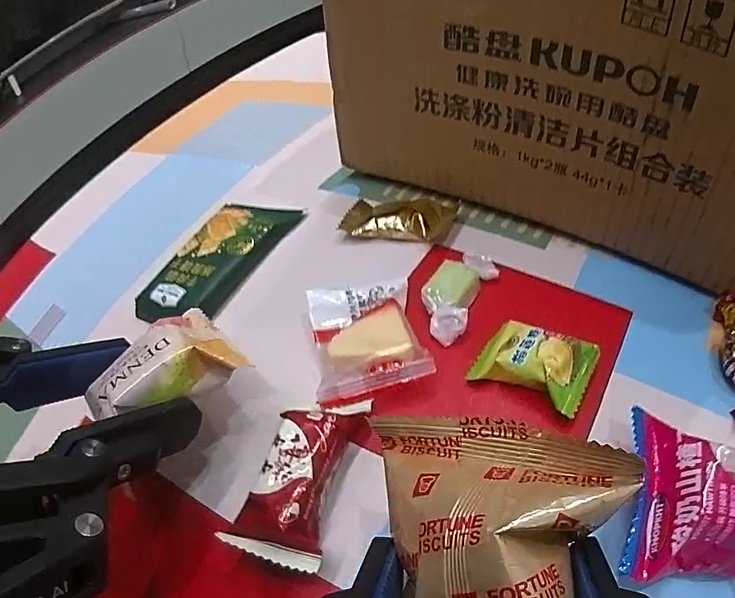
For this image, determine the depth of the pink pack. In centimeters, please. A rough figure will do.
about 10 centimetres
Along the viewing direction, how far away is the spot at (313, 29)? In centimeters, please. A rough figure will do.
about 158 centimetres
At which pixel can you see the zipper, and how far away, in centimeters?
I don't see the zipper anywhere in the frame.
What's the as-the-crow-flies distance from the spot at (270, 545) to the spot at (578, 192)? In centimeters, please. A rough figure will do.
about 18 centimetres
